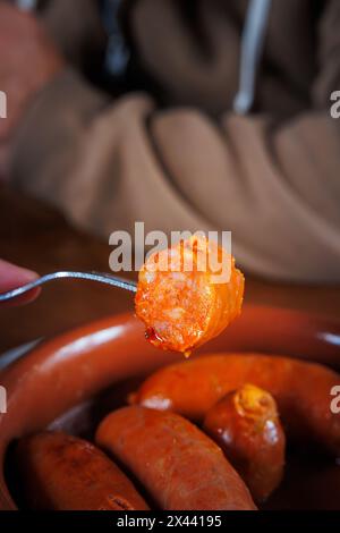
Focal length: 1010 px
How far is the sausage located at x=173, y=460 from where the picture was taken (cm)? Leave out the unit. 38
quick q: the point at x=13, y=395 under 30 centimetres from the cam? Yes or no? No.
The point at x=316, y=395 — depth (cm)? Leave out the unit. 42
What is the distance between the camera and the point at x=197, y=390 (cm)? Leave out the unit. 43
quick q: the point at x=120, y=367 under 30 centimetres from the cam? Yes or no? No.
